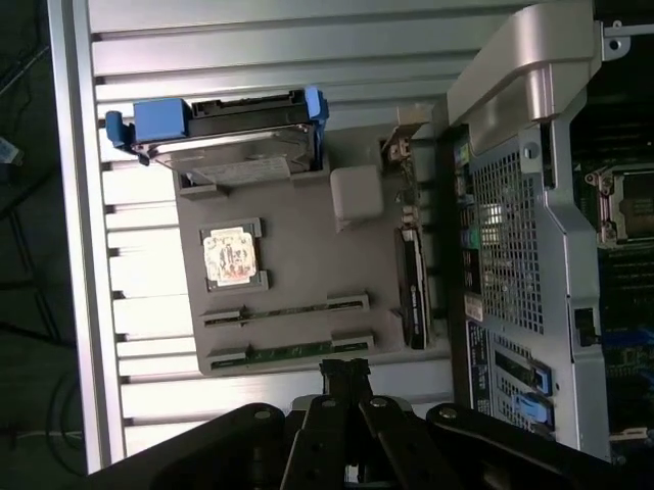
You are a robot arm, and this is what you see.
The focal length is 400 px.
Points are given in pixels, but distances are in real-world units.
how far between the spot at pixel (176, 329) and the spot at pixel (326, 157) I'd say 0.208 meters.
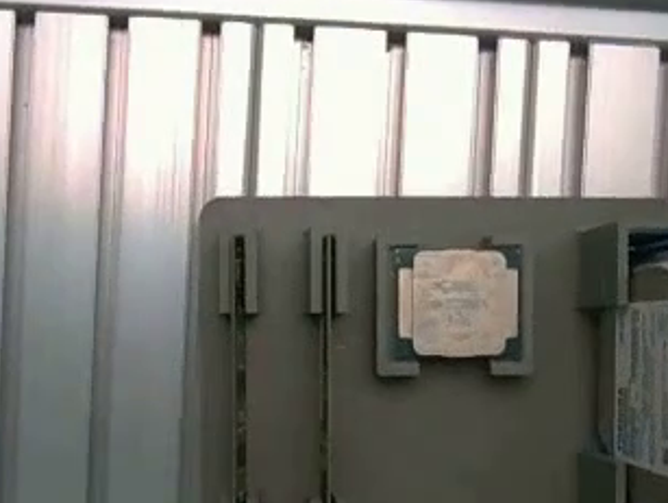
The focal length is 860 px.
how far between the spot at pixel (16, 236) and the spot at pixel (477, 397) I'd say 0.208 meters.
